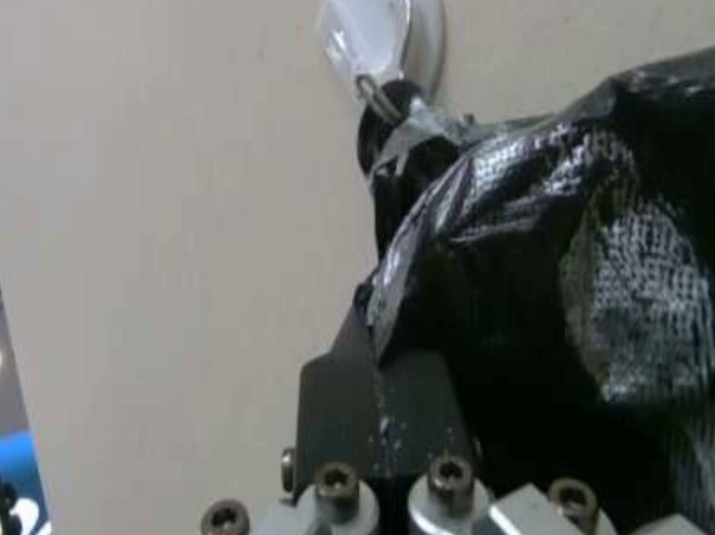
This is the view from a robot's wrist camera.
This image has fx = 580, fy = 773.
depth to the trash bag at (417,211): 13.2 centimetres.
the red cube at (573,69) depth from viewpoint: Not found.
measured depth of the surface at (429,235): 12.6 centimetres.
depth at the surface at (410,242): 13.0 centimetres.
